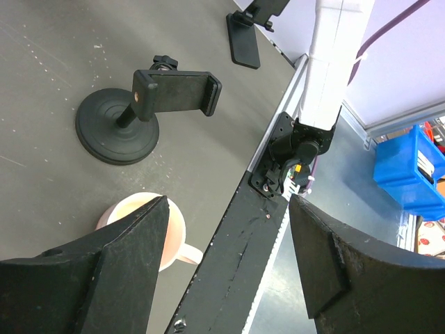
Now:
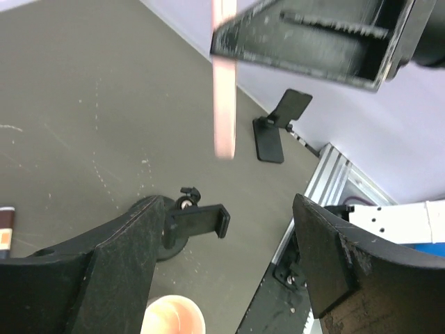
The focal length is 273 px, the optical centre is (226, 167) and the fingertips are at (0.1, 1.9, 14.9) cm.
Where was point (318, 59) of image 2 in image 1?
out of view
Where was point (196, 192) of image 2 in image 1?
[174, 62]
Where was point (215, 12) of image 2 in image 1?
out of view
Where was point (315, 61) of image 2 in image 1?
out of view
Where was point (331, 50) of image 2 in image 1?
out of view
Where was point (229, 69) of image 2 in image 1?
out of view
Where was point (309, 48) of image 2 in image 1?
out of view
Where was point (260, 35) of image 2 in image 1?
out of view
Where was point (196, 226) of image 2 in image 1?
[178, 97]
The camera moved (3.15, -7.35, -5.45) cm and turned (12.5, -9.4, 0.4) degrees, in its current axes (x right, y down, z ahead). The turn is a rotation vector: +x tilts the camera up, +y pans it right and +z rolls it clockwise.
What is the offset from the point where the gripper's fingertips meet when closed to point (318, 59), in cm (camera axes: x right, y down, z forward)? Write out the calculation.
Match in image 1: out of view, so can't triangulate
Depth ≈ 13.1 cm
Right of the camera = (x - centre x) × depth / focal length = (318 - 226) × 13.1 / 273 = 4.4 cm
Down from the camera = (y - centre y) × depth / focal length = (59 - 167) × 13.1 / 273 = -5.2 cm
Offset = (right, down, depth) - fingertips = (4.4, -5.2, 13.1) - (0.1, 1.9, 14.9) = (4.3, -7.1, -1.8) cm
Is that point where the fingertips would close? no
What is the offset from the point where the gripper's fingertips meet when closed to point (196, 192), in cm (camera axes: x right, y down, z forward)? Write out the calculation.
Match in image 1: (174, 62)
Lens distortion: small
Corrected for the turn = (174, 62) rotated by (-12.5, 9.4, -0.4) degrees = (221, 127)
Disparity in y = 127 - 192 = -65 px
Pixels from centre = 127 - 167 = -40 px
Depth = (focal length × move down - pixels from centre × move ahead) / disparity = (273 × (-7.35) - (-40) × (-5.45)) / (-65) = (-2006.55 - 218) / (-65) = -2224.55 / (-65) = 34.2 cm
Right of the camera = (x - centre x) × depth / focal length = (196 - 226) × 34.2 / 273 = -3.8 cm
Down from the camera = (y - centre y) × depth / focal length = (192 - 167) × 34.2 / 273 = 3.1 cm
Offset = (right, down, depth) - fingertips = (-3.8, 3.1, 34.2) - (0.1, 1.9, 14.9) = (-3.9, 1.2, 19.3) cm
Is that point where the fingertips would close? no
